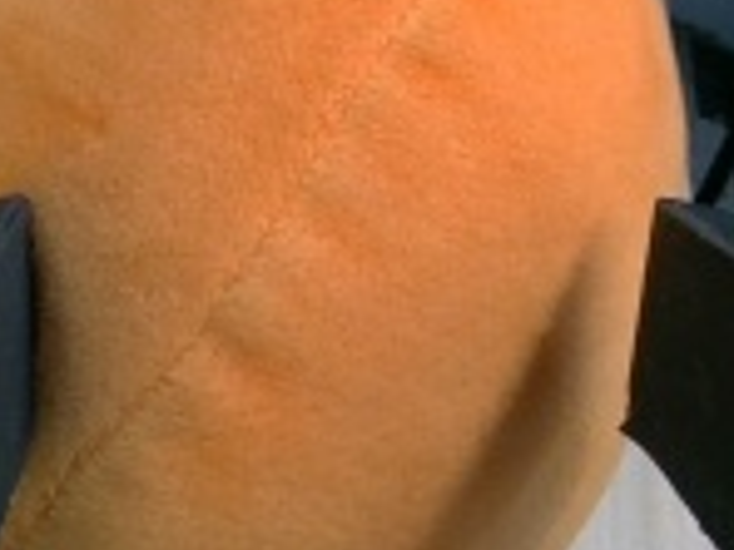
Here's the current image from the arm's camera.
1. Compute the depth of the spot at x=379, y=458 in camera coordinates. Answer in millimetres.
94
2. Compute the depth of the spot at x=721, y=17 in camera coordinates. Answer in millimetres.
1565
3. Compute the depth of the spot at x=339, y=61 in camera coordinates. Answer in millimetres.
88
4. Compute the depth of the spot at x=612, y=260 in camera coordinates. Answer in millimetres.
101
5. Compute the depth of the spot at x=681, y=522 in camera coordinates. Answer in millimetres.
222
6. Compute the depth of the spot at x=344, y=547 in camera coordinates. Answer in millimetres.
99
